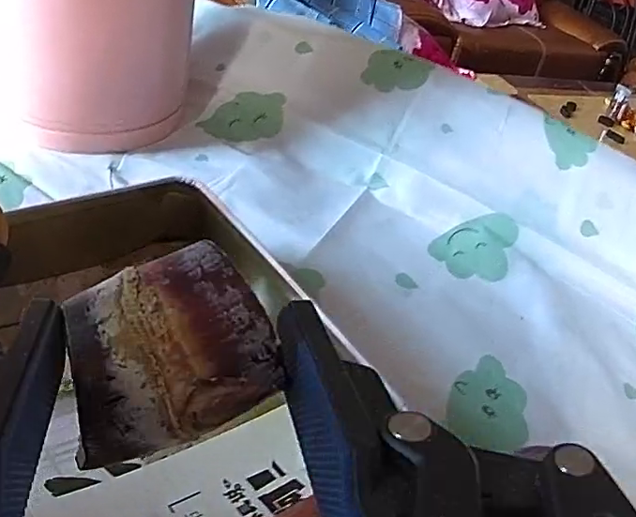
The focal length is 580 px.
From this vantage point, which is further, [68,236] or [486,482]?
[68,236]

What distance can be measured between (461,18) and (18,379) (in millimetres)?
2603

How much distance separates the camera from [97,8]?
0.883ft

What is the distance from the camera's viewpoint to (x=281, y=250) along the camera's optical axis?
0.295m

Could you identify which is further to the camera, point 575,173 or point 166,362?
point 575,173

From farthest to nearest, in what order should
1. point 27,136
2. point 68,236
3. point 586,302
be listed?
point 586,302 → point 27,136 → point 68,236

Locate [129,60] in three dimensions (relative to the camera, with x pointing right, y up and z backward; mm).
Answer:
(-104, 112, -299)

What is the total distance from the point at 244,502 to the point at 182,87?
0.266 m

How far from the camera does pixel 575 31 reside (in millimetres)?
2975

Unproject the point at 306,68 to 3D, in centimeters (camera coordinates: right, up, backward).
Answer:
(-0.5, 13.4, -39.4)

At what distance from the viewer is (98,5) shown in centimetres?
26.9

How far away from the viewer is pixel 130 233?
25.3cm

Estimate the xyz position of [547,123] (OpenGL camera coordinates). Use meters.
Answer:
(0.166, 0.086, -0.377)

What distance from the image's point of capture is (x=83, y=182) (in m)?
0.294

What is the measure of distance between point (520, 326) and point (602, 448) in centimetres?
8.5

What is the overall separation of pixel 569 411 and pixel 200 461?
18.5cm

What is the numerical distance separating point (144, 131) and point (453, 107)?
209 millimetres

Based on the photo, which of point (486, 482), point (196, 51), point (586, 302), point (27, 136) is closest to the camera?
point (486, 482)

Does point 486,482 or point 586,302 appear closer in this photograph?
point 486,482

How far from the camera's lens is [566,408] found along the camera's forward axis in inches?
10.61

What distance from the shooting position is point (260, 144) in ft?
1.227

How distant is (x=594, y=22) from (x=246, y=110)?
11.510ft

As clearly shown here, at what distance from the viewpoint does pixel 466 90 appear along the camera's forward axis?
0.389 metres
